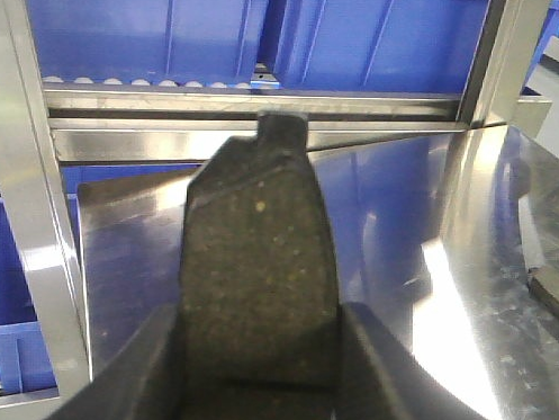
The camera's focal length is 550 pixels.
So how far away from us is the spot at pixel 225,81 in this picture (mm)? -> About 795 mm.
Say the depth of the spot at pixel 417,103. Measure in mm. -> About 822 mm.
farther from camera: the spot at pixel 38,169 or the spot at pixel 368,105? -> The spot at pixel 368,105.
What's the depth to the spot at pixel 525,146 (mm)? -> About 768 mm.
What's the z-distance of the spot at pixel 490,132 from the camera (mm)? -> About 800 mm.
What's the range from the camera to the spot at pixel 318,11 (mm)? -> About 733 mm.
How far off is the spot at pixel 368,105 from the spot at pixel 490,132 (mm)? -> About 178 mm.
